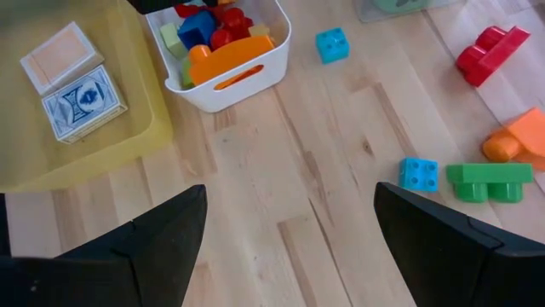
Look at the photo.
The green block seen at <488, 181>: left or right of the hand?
right
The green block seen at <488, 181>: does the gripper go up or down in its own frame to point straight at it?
down
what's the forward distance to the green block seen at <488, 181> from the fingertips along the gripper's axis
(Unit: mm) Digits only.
143
